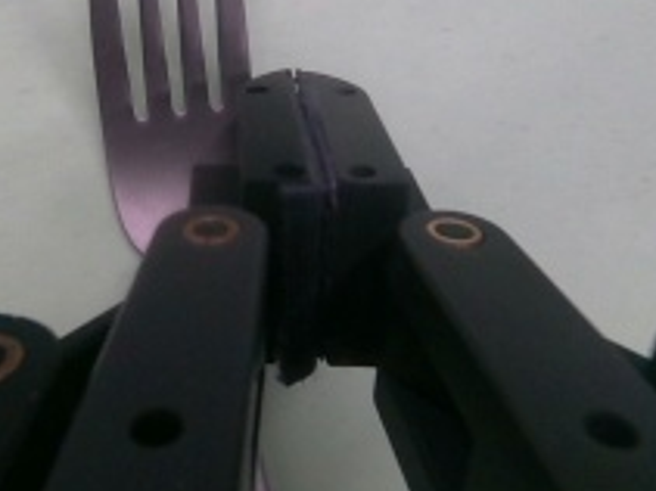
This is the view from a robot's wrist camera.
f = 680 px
How far off is point <558, 38> from whoever took this picture in cm?
Answer: ~12.3 centimetres.
Distance of point <551, 26> from the lens in cm?
Answer: ~12.3 centimetres.
How far from the camera would you say point <278, 163> is in cm?
Answer: ~8.2 centimetres.
How distant is point <551, 73> from point <315, 445> in cm?
Answer: ~7.6 centimetres.
When you look at this photo, can you tell me which of the two, point <315, 445> or point <362, 178>, is positioned farther away from the camera that took it?
Answer: Point <315, 445>.
Can you tell if point <551, 73> is closer to the camera than point <113, 247>?
Answer: No.
If I drew a straight line from point <558, 38> to point <113, 247>, how long would it be in cm?
Answer: ~8.5 centimetres.
